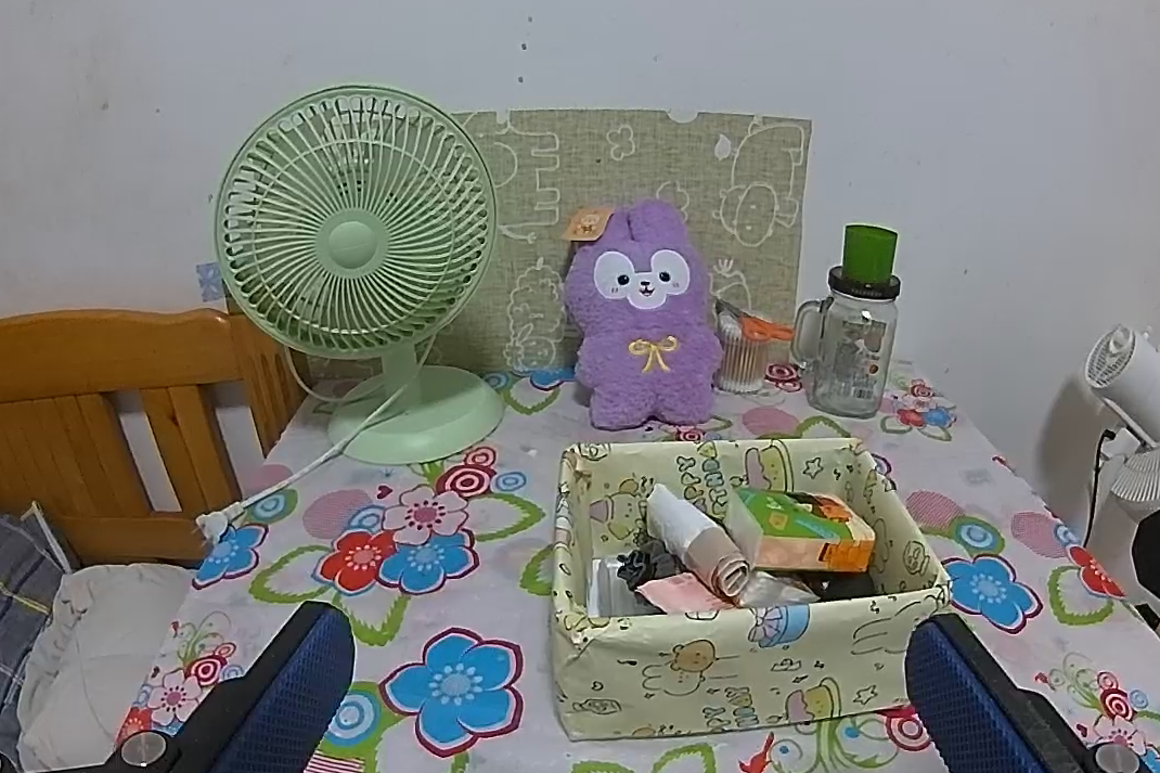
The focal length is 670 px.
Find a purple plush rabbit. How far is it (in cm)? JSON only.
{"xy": [643, 317], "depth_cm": 60.9}
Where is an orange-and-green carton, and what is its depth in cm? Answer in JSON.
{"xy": [798, 528], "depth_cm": 33.8}
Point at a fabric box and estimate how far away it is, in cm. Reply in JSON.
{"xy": [744, 674], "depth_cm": 30.0}
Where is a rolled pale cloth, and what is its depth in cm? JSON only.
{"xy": [695, 533], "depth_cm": 36.5}
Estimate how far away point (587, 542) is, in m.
0.421
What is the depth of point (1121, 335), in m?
0.671
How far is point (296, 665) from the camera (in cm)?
8.5
